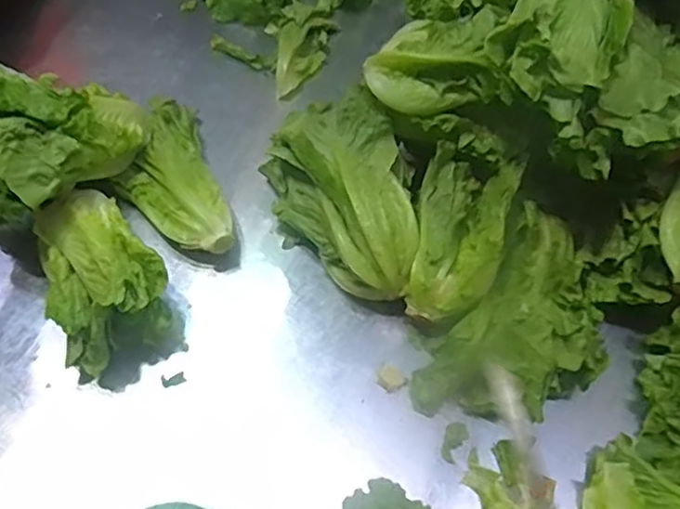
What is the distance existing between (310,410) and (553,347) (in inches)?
7.85

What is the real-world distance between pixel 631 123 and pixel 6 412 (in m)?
0.532

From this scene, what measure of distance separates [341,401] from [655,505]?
243mm

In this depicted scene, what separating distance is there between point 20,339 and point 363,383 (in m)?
0.280

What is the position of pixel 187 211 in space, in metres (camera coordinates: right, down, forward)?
(-0.134, -0.038, 0.577)

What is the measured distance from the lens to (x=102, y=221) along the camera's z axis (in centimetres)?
54.3

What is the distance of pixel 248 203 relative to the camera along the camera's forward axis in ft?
2.098

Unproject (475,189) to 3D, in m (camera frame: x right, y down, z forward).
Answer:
(0.122, -0.059, 0.593)

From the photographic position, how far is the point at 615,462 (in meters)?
0.489

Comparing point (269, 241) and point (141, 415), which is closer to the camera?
point (141, 415)

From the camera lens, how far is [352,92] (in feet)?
1.922

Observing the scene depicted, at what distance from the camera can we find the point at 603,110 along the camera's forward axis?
0.511 m

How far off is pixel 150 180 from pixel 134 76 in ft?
0.571

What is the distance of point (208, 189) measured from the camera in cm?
59.1

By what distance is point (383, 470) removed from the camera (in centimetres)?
50.5

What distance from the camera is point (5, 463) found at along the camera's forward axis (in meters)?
0.478

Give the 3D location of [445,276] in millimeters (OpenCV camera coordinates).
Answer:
(88, 18, 549)

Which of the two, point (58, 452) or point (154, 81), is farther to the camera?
point (154, 81)

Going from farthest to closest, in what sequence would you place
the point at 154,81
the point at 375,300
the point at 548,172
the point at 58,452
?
the point at 154,81
the point at 548,172
the point at 375,300
the point at 58,452

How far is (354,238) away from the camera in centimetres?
55.1

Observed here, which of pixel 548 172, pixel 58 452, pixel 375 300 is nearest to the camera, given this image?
pixel 58 452

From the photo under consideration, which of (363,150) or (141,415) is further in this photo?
(363,150)

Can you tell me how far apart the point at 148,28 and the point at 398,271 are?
46.3 centimetres
